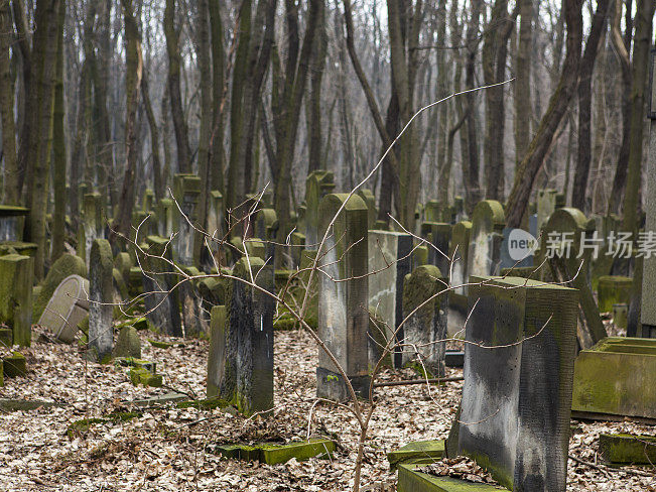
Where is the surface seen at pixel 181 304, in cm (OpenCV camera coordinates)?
(-196, 79, 1035)

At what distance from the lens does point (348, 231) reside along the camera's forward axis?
6.62 meters

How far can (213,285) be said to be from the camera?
8.88 m

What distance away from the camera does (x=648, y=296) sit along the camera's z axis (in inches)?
269

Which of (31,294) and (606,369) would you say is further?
(31,294)

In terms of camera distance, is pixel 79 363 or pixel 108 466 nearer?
pixel 108 466

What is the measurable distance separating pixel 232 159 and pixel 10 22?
4.95m

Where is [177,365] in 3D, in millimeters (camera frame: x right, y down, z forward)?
(-1619, 1288, 8308)

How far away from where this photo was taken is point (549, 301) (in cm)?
383

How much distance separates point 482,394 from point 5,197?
1128 centimetres

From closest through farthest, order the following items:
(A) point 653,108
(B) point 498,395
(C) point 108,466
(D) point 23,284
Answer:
(B) point 498,395, (C) point 108,466, (A) point 653,108, (D) point 23,284

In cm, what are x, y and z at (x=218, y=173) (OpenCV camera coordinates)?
(-195, -128, 1365)

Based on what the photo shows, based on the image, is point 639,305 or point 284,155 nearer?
point 639,305

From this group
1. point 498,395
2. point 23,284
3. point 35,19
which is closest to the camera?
point 498,395

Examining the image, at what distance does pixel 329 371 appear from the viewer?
701 centimetres

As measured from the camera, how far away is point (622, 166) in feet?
48.8

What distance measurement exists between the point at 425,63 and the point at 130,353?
2275 centimetres

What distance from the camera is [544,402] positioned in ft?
12.6

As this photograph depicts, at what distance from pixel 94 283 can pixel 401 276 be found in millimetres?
3280

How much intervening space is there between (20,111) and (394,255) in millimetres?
16035

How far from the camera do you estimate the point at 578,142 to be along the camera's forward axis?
16.0 metres

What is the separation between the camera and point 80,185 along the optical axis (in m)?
23.9

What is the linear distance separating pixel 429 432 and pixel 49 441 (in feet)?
9.46
